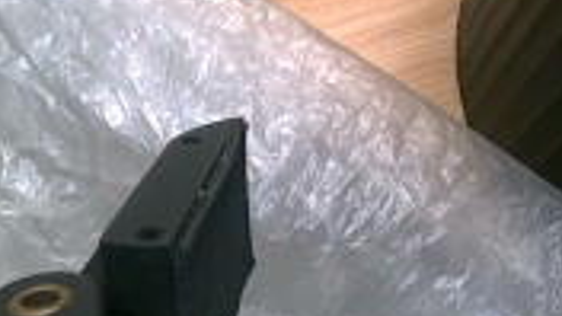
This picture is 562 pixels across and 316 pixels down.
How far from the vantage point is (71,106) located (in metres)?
0.142

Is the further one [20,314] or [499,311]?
[499,311]

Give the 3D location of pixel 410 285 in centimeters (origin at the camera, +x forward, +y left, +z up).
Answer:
(13.0, -2.5, -2.4)

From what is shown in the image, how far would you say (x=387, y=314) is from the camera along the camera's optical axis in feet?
0.425

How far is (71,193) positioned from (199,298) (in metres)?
0.070

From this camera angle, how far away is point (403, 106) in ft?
0.454

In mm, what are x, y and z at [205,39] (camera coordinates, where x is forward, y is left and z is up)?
(146, 15, 25)

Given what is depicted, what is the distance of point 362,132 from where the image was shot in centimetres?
13.7

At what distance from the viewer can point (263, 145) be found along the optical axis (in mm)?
139

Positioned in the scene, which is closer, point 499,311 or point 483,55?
point 499,311

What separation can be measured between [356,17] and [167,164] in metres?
0.126

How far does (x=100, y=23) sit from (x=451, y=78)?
10.1 centimetres

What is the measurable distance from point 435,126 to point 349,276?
34 millimetres

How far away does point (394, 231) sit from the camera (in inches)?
5.20

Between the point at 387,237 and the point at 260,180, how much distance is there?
0.089 ft

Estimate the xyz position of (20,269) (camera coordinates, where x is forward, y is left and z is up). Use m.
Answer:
(0.141, 0.050, -0.021)

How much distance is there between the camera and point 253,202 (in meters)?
0.137

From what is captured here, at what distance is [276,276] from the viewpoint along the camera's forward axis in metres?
0.135

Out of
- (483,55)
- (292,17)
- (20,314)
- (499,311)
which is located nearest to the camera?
(20,314)

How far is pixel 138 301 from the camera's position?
0.240 feet

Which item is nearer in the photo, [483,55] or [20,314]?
[20,314]

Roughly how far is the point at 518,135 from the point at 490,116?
14 millimetres

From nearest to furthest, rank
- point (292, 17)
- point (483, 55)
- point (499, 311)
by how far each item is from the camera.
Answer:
1. point (499, 311)
2. point (292, 17)
3. point (483, 55)
